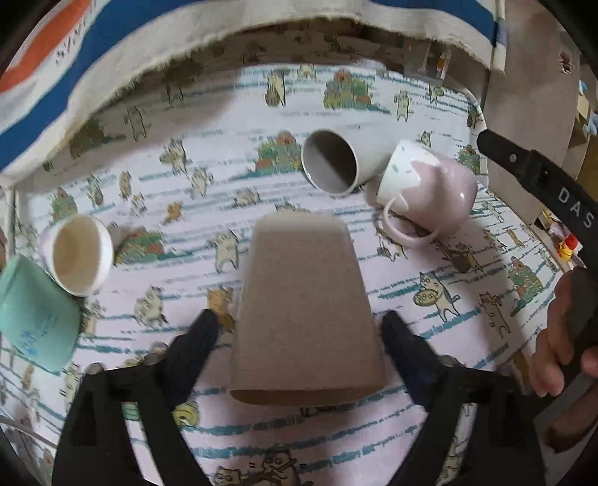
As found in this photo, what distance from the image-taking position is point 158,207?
10.24 inches

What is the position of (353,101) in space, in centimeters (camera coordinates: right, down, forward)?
(7.8, -21.1, 27.2)

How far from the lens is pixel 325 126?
11.46 inches

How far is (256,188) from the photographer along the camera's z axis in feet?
0.919

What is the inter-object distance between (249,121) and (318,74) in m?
0.114

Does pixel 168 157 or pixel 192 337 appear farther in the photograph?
pixel 168 157

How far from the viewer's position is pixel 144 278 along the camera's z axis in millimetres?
183

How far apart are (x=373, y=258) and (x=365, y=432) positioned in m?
0.144

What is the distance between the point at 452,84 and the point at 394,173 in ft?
1.134

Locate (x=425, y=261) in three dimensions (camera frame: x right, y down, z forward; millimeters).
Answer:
(122, 12, 195)

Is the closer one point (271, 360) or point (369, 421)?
point (271, 360)

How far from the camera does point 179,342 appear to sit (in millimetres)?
79

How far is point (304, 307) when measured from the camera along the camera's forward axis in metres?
0.091

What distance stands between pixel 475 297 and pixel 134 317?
0.308 metres

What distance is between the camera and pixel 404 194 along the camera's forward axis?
0.196m

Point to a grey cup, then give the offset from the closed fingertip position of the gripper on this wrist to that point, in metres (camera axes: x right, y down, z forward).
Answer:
[333, 161], offset (0.048, -0.154, 0.163)

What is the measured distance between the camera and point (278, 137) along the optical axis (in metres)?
0.290

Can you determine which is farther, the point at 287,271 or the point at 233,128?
the point at 233,128

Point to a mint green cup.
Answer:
[34, 314]

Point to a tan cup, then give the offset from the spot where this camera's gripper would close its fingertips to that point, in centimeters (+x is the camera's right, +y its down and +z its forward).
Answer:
(305, 310), offset (0.3, -1.0, -4.1)

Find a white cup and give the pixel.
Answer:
[80, 254]
